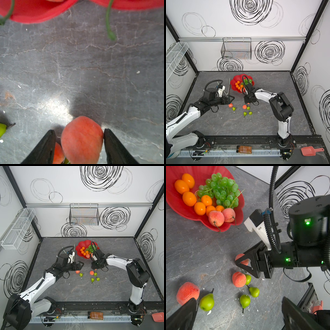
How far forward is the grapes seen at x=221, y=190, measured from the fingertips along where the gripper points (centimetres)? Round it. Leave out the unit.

29

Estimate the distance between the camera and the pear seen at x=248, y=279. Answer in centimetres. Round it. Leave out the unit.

29

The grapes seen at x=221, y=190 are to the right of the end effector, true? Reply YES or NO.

NO

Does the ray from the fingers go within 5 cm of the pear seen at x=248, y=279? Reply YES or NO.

NO

